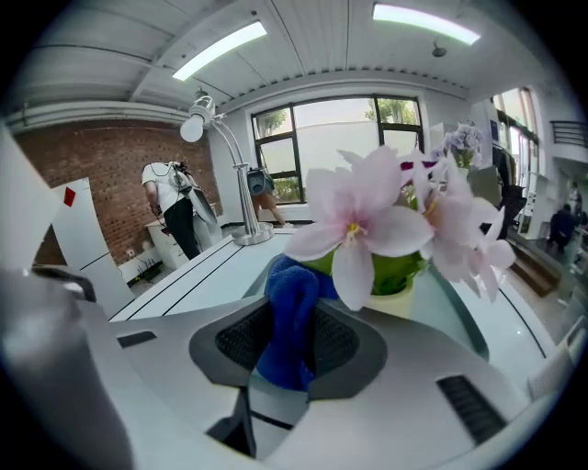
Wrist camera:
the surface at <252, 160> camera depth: 2.77 metres
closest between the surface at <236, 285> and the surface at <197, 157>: the surface at <236, 285>
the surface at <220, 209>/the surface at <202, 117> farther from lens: the surface at <220, 209>
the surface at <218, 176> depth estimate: 3.13 metres
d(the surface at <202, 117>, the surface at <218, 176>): 3.54 metres
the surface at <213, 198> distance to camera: 3.17 metres
